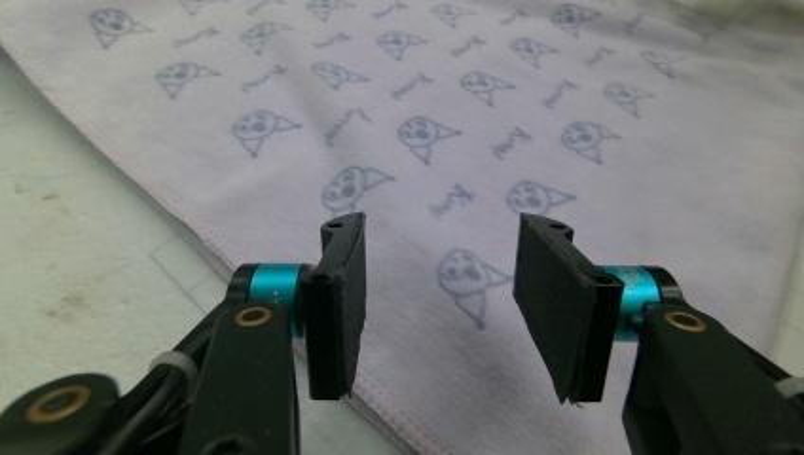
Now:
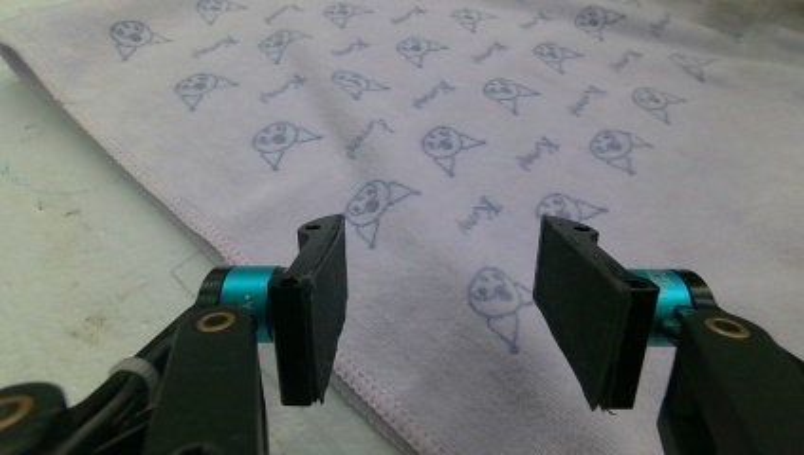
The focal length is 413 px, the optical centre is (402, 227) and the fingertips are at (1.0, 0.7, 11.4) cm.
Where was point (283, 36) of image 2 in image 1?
[265, 28]
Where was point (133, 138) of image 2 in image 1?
[113, 124]
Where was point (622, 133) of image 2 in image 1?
[593, 125]
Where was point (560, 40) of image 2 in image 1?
[537, 36]
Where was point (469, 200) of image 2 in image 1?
[443, 186]
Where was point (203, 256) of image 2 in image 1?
[182, 239]
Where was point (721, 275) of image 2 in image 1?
[680, 259]
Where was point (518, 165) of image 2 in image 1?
[491, 154]
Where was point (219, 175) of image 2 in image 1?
[198, 161]
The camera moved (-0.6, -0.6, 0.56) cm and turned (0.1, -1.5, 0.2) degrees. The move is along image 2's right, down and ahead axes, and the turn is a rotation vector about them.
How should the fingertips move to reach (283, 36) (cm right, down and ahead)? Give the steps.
Same point in image 1: (265, 28)
Lens distortion: small
Without the rotation = (265, 28) rotated by (-0.1, 1.5, -0.2) degrees = (276, 31)
Disparity in x = 276 − 283 = -7 px, too small to triangulate
Depth by eye ≈ 25.0 cm
Right of the camera = (x − centre x) × depth ÷ focal length = (283 − 402) × 25.0 ÷ 413 = -7.2 cm
Down from the camera = (y − centre y) × depth ÷ focal length = (36 − 227) × 25.0 ÷ 413 = -11.6 cm
Offset = (right, down, depth) − fingertips = (-7.2, -11.6, 25.0) − (1.0, 0.7, 11.4) = (-8.2, -12.3, 13.6) cm
Between the fingers? no
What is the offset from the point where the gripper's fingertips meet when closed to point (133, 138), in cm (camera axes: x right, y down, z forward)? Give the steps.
Same point in image 1: (113, 124)
Lens distortion: small
Without the rotation = (113, 124) rotated by (-0.1, 1.5, -0.2) degrees = (129, 128)
Disparity in y = 128 − 138 = -10 px
Pixels from centre = 128 − 227 = -99 px
Depth = (focal length × move down − pixels from centre × move ahead) ÷ disparity = (413 × (-0.6) − (-99) × 0.56) ÷ (-10) = (-247.8 − (-55.44)) ÷ (-10) = -192.36 ÷ (-10) = 19.2 cm
Right of the camera = (x − centre x) × depth ÷ focal length = (133 − 402) × 19.2 ÷ 413 = -12.5 cm
Down from the camera = (y − centre y) × depth ÷ focal length = (138 − 227) × 19.2 ÷ 413 = -4.1 cm
Offset = (right, down, depth) − fingertips = (-12.5, -4.1, 19.2) − (1.0, 0.7, 11.4) = (-13.5, -4.8, 7.8) cm
Between the fingers? no
